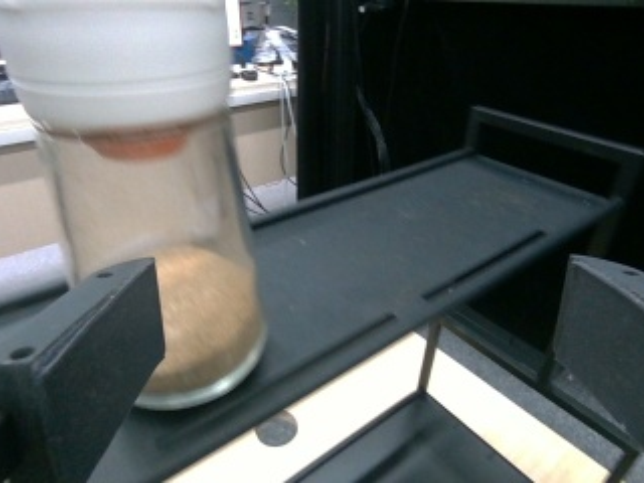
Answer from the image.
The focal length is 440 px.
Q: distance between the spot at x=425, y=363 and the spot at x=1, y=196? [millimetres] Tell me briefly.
The distance of the spot at x=425, y=363 from the spot at x=1, y=196 is about 1290 millimetres.

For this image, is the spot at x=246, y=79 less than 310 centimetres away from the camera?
yes

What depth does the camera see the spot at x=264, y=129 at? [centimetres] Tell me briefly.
The spot at x=264, y=129 appears at a camera distance of 176.4 centimetres.

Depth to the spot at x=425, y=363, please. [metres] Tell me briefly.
The depth of the spot at x=425, y=363 is 0.520 metres.

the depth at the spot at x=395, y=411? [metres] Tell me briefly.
The spot at x=395, y=411 lies at roughly 0.515 metres from the camera.

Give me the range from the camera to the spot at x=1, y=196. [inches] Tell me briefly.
The z-distance from the camera to the spot at x=1, y=196 is 48.7 inches.

